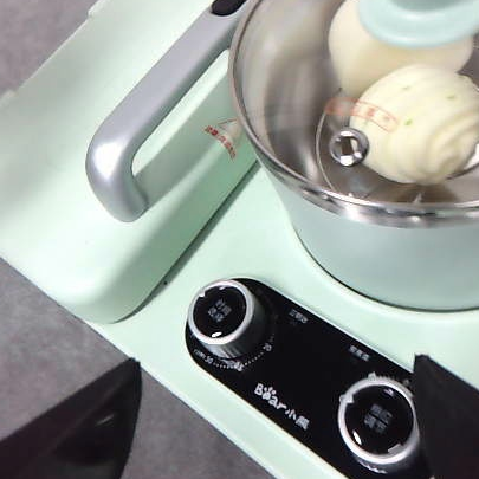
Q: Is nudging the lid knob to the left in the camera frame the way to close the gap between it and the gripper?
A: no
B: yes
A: B: yes
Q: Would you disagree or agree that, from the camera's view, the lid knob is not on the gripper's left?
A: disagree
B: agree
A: B: agree
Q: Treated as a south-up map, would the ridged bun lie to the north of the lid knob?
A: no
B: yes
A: B: yes
